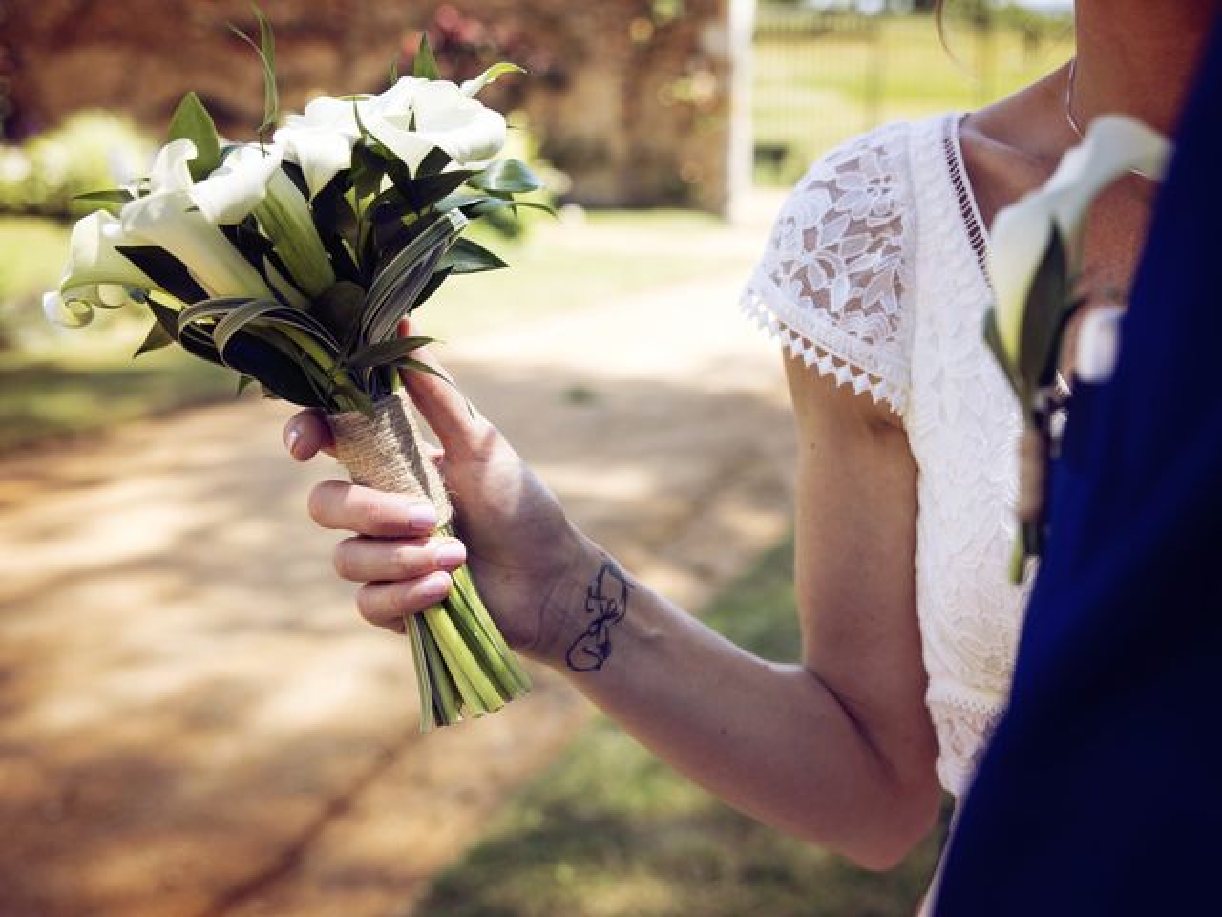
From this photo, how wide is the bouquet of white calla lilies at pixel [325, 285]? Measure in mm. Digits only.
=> 233
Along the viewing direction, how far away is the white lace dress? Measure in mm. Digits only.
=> 978
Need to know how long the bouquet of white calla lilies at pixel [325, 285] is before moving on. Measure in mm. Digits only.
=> 336
